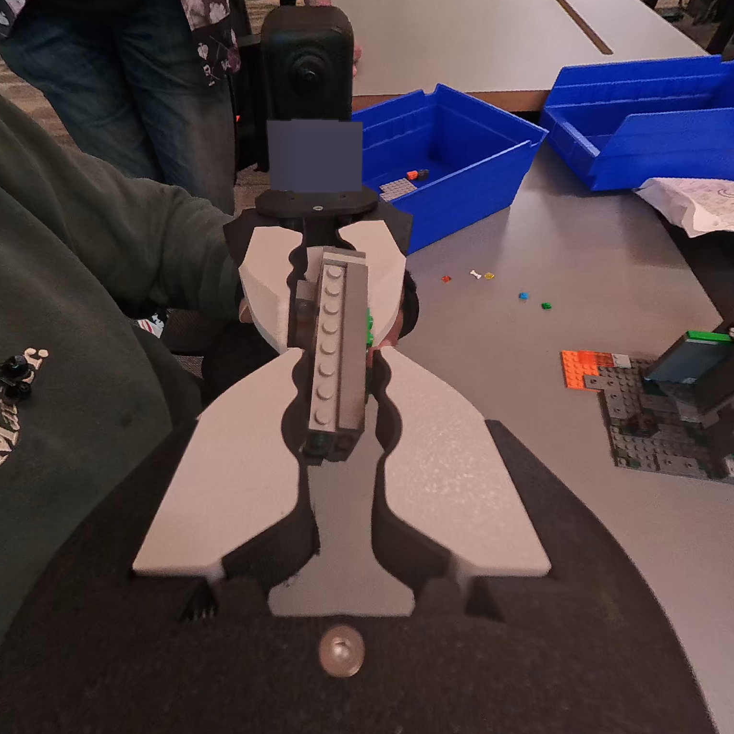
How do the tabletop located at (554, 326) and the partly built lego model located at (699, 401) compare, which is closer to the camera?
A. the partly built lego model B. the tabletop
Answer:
A.
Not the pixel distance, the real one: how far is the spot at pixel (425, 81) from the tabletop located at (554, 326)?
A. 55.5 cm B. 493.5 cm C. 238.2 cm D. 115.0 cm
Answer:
A.
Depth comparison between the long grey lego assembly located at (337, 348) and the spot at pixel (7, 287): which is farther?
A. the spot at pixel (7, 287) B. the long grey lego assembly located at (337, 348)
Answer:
A.
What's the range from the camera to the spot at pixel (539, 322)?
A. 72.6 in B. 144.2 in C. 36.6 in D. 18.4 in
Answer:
D.
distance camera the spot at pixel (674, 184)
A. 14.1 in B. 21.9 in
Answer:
B.
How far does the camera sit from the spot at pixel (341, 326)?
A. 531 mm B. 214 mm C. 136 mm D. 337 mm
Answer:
C.
